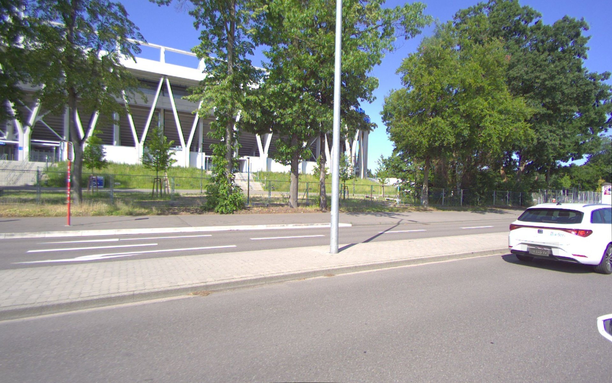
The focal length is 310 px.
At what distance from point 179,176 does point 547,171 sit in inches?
2563

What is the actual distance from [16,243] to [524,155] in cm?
5791

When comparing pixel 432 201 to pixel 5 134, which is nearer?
pixel 432 201

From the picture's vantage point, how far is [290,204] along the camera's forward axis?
22066 millimetres

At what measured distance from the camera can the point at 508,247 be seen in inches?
261

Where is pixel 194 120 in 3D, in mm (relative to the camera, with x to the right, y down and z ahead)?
(-22335, -13802, 61655)

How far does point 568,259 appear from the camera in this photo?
5940 mm

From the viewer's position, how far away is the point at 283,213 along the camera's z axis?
62.1 feet

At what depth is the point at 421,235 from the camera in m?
12.1

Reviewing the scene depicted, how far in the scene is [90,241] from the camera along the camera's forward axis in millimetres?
9447

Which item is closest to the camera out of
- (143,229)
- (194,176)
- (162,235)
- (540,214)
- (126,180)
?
(540,214)

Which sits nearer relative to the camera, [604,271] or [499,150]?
[604,271]

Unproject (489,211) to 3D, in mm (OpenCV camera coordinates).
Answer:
(15968, 1528, 27657)

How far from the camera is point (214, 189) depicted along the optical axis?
1948 cm

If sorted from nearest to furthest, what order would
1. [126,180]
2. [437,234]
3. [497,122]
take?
[437,234]
[497,122]
[126,180]

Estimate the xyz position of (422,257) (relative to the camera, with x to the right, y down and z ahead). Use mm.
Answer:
(2752, 1475, 7548)

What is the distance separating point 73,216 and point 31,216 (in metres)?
1.66

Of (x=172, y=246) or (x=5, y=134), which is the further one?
(x=5, y=134)

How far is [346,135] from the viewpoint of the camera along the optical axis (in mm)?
20417

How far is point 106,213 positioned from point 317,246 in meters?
12.7

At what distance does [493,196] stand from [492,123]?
84.1 feet

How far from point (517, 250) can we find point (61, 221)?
15361mm

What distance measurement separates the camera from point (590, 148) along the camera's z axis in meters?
42.6
